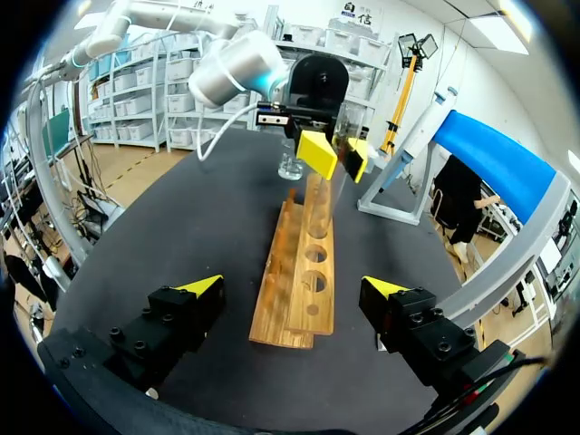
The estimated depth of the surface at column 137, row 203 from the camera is 0.288 metres.
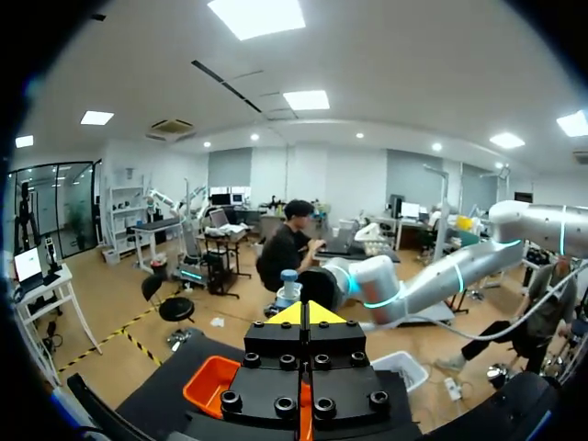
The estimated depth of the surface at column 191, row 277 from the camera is 2.213 metres.
